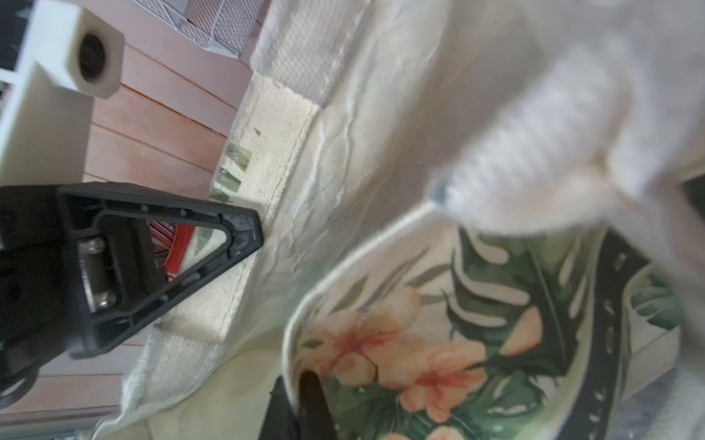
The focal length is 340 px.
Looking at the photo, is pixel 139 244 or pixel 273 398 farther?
pixel 139 244

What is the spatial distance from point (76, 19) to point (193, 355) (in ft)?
0.47

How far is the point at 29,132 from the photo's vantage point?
0.372 feet

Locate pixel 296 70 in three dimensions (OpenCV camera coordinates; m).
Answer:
(-0.022, -0.053, 0.122)

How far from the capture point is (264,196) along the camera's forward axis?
0.448 feet

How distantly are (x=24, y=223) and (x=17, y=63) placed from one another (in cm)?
6.2

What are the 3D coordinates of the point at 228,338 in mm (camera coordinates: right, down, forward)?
(-59, 52, 151)

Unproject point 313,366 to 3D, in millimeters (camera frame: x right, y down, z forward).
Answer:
(-13, 44, 108)

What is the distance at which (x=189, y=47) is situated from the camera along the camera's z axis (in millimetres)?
470

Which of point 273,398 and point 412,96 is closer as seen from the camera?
point 273,398

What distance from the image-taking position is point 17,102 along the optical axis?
0.11 m

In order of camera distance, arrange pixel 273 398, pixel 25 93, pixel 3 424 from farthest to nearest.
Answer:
pixel 3 424 → pixel 25 93 → pixel 273 398

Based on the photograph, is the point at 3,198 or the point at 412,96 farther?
the point at 412,96

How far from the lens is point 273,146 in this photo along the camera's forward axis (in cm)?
13.2

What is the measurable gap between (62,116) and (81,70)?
0.02 meters

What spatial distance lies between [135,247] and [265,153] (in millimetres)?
72

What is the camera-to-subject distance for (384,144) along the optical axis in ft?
0.49

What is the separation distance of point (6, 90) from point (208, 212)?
0.317 feet

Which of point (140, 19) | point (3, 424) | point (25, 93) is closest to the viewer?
point (25, 93)

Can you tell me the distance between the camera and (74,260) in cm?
11.3

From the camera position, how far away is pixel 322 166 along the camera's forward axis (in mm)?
139

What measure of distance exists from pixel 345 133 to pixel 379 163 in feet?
0.08

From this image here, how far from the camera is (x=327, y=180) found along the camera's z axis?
5.64 inches
